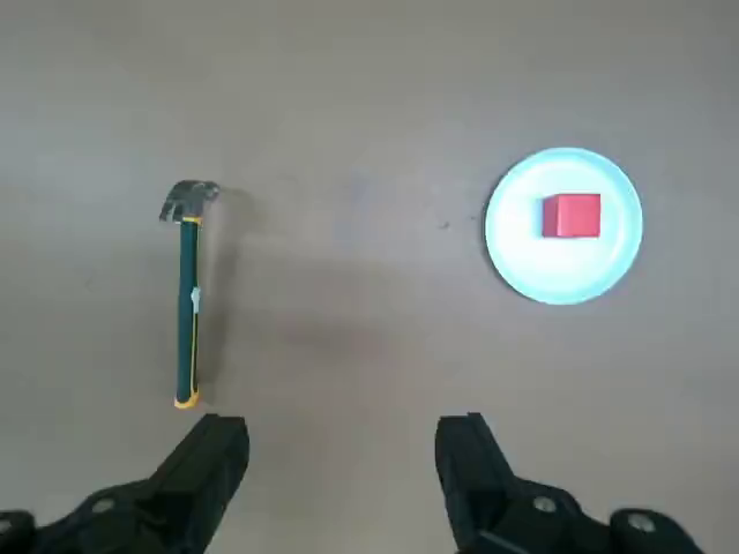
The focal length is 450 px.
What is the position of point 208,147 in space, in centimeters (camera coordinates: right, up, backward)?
(-20.4, 16.7, -55.2)

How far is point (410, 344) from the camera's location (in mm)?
567

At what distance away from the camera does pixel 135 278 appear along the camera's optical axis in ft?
1.874

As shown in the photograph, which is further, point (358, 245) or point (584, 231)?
point (358, 245)

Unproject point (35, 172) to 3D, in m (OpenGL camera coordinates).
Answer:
(-0.430, 0.139, -0.563)

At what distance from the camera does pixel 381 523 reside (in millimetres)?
592

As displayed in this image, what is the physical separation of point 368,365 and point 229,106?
0.366 meters

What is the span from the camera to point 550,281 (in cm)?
55.0

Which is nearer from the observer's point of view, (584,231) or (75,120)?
(584,231)

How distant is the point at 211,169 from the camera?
1.818ft

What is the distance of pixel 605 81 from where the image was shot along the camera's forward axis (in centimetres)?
52.9

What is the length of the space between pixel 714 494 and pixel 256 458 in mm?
594

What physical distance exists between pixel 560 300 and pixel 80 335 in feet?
2.023

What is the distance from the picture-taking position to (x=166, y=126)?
551 millimetres

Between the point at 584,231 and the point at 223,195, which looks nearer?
the point at 584,231

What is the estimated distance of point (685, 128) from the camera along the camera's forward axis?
53.3 centimetres

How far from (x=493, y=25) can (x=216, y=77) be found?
0.340 metres

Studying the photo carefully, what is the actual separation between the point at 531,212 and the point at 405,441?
0.331 metres

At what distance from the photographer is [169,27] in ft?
1.771

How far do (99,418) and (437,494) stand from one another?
46.0cm

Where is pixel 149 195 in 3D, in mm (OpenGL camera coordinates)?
(-282, 109, -560)
